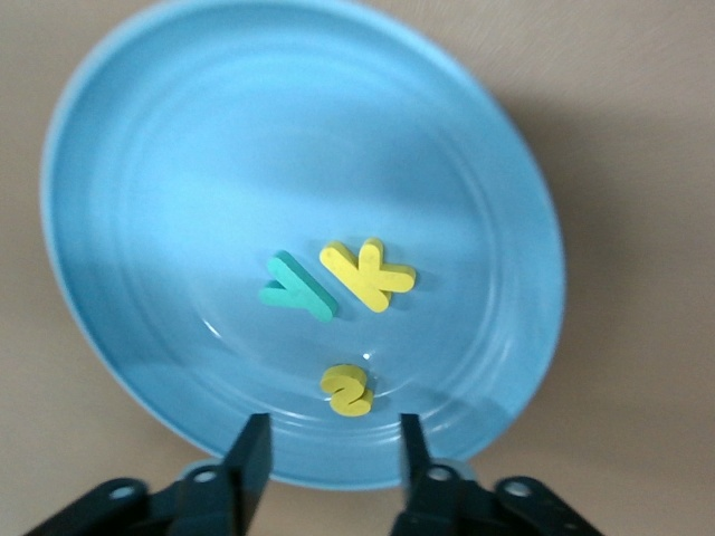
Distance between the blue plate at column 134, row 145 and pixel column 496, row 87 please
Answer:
13.2 centimetres.
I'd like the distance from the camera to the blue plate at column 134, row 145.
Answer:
16.2 centimetres.
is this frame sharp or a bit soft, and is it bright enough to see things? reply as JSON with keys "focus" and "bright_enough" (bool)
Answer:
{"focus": "a bit soft", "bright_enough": true}
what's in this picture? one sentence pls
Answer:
A blue plate on a tan surface holds two yellow letter-shaped pieces and one teal one, with two black gripper fingers at the bottom of the frame.
